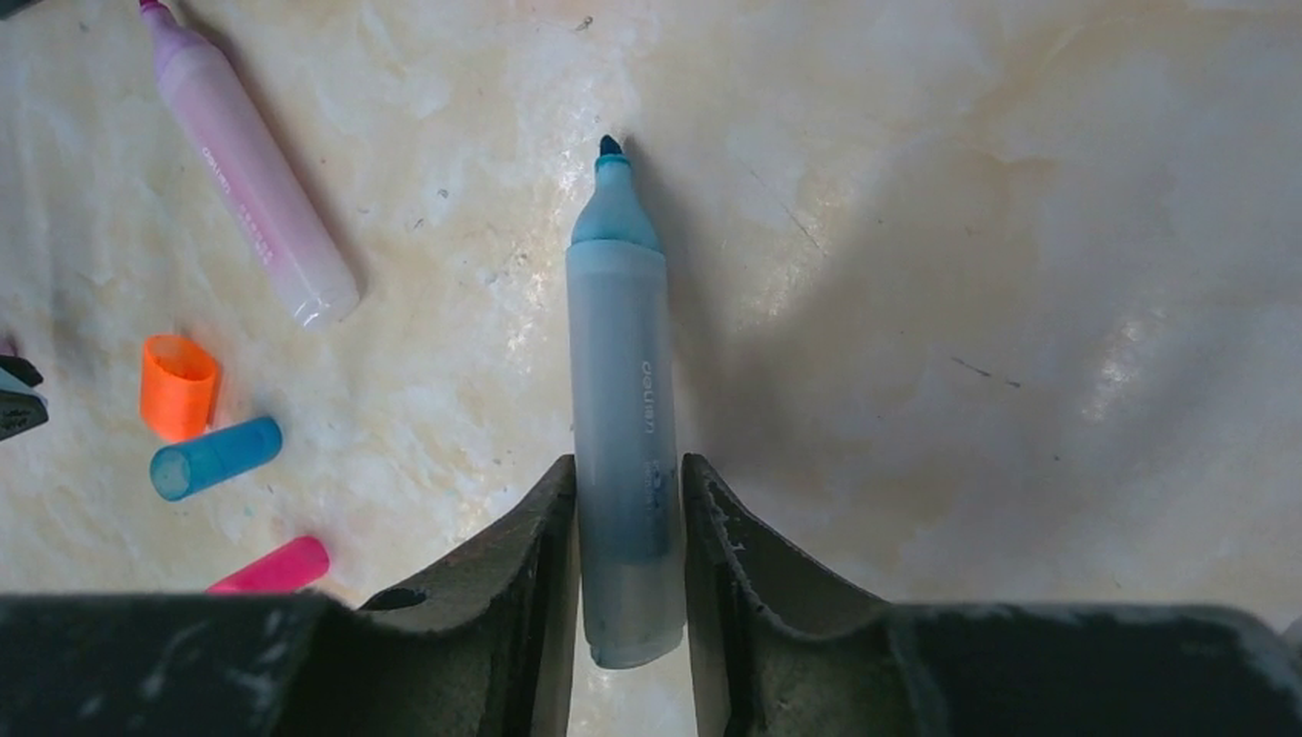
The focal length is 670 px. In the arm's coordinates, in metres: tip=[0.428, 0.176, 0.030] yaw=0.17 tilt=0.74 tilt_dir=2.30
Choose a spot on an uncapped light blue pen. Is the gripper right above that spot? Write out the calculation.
Uncapped light blue pen: pixel (622, 307)
Spot straight below the gripper: (652, 450)
Error right in the image: about 0.005 m, ignoring height (the point only appears left of the landing spot because of the viewpoint)
Error up in the image: about 0.038 m
Image right, in the arm's axes = (cos(yaw), sin(yaw)) = (cos(0.17), sin(0.17)) = (0.986, 0.169)
Image up, in the arm's axes = (-sin(yaw), cos(yaw)) = (-0.169, 0.986)
Move = error right * image right + error up * image up = 0.005 * (0.986, 0.169) + 0.038 * (-0.169, 0.986) = (-0.001, 0.038) m
New position = tip + move = (0.428, 0.176) + (-0.001, 0.038) = (0.427, 0.214) m
Length of the move = sqrt((-0.001)^2 + 0.038^2) = 0.038 m
Lined up (within 0.02 m)? 0.038 >= 0.02, so no
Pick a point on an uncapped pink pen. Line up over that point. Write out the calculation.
Uncapped pink pen: pixel (247, 171)
Spot straight below the gripper: (652, 450)
Error right in the image: about -0.114 m
Error up in the image: about 0.065 m
Image right, in the arm's axes = (cos(yaw), sin(yaw)) = (cos(0.17), sin(0.17)) = (0.986, 0.169)
Image up, in the arm's axes = (-sin(yaw), cos(yaw)) = (-0.169, 0.986)
Move = error right * image right + error up * image up = -0.114 * (0.986, 0.169) + 0.065 * (-0.169, 0.986) = (-0.123, 0.045) m
New position = tip + move = (0.428, 0.176) + (-0.123, 0.045) = (0.305, 0.221) m
Length of the move = sqrt((-0.123)^2 + 0.045^2) = 0.131 m
Lined up already (within 0.02 m)? 0.131 >= 0.02, so no
